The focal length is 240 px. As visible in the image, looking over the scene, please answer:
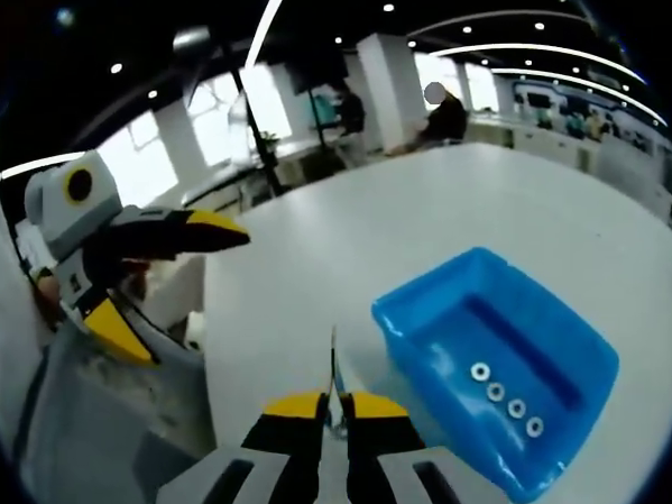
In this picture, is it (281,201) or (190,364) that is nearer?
(190,364)

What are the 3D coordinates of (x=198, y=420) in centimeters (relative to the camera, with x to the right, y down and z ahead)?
(-13.3, 15.6, 15.5)

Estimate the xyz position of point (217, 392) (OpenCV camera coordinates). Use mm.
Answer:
(-115, 132, 178)

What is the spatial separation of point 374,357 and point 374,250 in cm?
16.3

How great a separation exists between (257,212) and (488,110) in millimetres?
5350

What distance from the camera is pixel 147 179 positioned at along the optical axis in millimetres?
2798

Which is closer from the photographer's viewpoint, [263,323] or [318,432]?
[318,432]

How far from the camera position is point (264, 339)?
0.228 meters

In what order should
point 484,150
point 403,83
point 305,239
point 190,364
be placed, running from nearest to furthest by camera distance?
1. point 190,364
2. point 305,239
3. point 484,150
4. point 403,83

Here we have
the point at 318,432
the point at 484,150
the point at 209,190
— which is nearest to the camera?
the point at 318,432

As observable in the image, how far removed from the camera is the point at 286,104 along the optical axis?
3252 millimetres

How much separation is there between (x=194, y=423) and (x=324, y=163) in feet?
7.360

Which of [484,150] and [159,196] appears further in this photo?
[159,196]

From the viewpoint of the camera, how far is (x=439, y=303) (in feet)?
0.619

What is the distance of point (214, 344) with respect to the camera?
9.23 inches

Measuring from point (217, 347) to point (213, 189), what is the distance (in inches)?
20.68

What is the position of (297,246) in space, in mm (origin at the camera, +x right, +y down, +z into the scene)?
(-62, -9, 382)

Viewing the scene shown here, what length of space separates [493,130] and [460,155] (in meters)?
2.473

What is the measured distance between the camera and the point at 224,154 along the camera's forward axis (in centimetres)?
322.4

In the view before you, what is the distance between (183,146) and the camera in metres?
2.893

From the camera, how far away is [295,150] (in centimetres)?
198.0

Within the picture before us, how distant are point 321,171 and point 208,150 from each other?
2.162 metres

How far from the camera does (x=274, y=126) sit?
10.928ft
